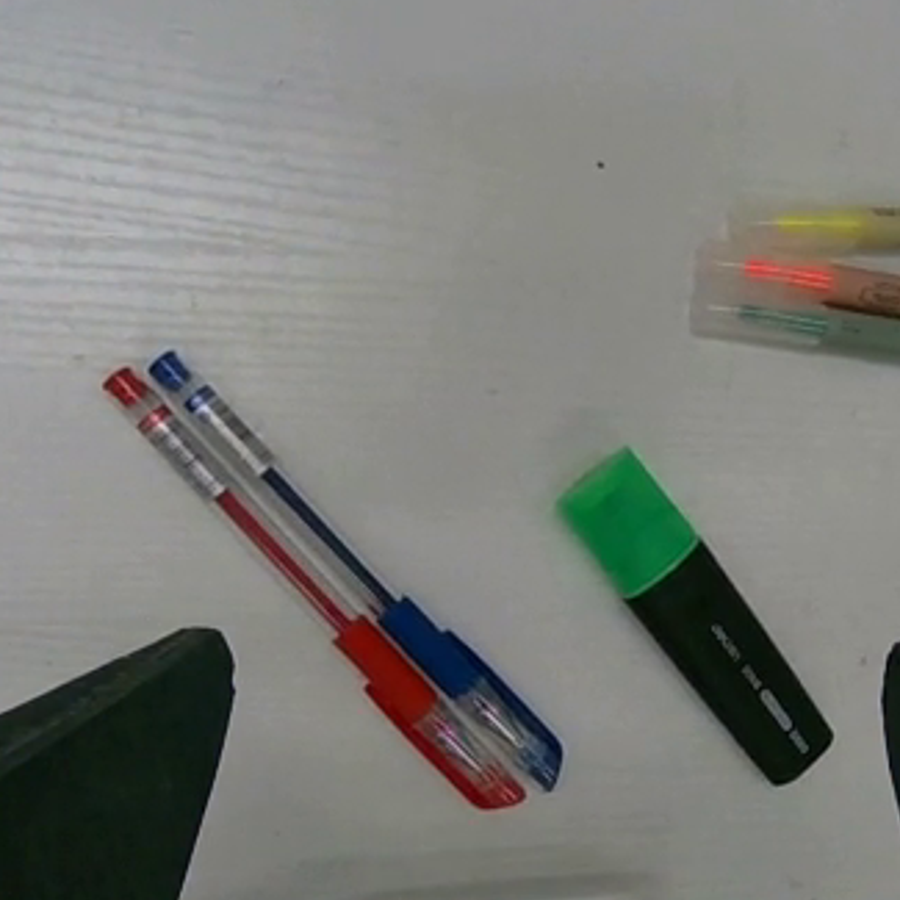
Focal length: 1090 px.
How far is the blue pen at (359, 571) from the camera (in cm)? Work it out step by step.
True size ≈ 14.7 cm
Endpoints: (152, 362), (557, 771)
Size in the image = √((557 - 152)² + (771 - 362)²) = 576 px
Distance from the camera = focal length × true size / size in the image = 1090 × 14.7 / 576 = 27.8 cm
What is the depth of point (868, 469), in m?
0.324
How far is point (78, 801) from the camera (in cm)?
10.8
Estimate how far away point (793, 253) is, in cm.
30.9
